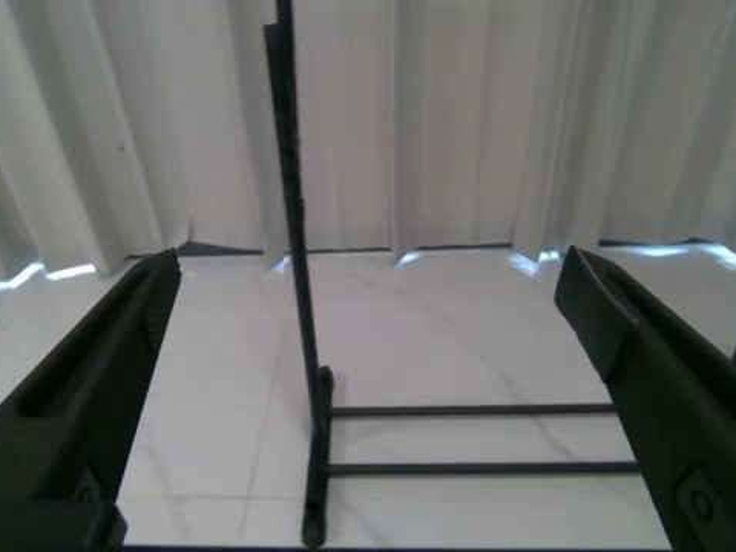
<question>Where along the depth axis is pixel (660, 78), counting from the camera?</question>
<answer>Somewhere near 137 cm.</answer>
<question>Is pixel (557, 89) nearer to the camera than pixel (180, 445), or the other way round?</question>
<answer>Pixel (180, 445), it seems.</answer>
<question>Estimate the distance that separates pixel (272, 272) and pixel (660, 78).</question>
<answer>Roughly 120 cm.</answer>
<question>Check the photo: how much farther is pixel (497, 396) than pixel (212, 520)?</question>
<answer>By about 26 cm.</answer>
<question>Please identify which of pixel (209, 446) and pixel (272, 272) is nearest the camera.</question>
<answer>The nearer one is pixel (209, 446).</answer>
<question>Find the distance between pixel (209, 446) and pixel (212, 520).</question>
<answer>roughly 16 cm</answer>
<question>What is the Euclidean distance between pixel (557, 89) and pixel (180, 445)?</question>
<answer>That's roughly 129 cm.</answer>
